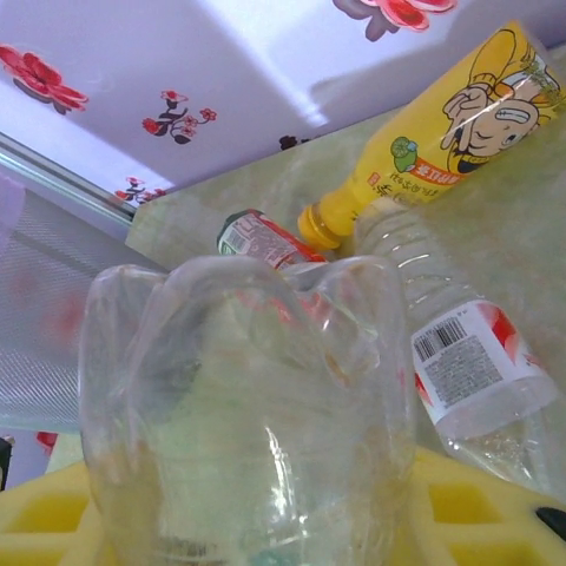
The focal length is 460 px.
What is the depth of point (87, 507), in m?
0.066
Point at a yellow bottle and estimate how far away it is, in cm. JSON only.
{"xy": [504, 91], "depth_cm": 27.1}
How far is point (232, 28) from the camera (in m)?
0.421
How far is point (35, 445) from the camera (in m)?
0.740
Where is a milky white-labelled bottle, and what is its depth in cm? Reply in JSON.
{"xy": [501, 415], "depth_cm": 21.9}
